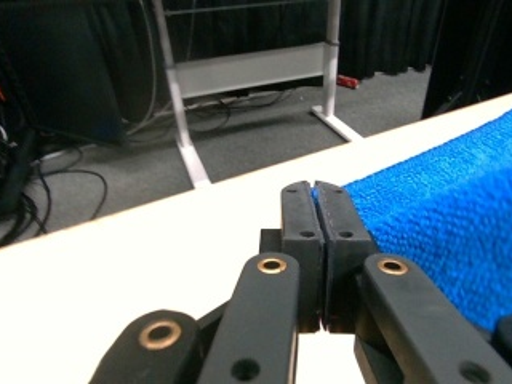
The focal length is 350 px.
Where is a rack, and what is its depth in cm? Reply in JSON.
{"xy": [200, 77], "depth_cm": 145.8}
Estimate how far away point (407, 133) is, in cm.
42.5
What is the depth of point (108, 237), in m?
0.297
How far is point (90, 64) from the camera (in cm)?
119.0
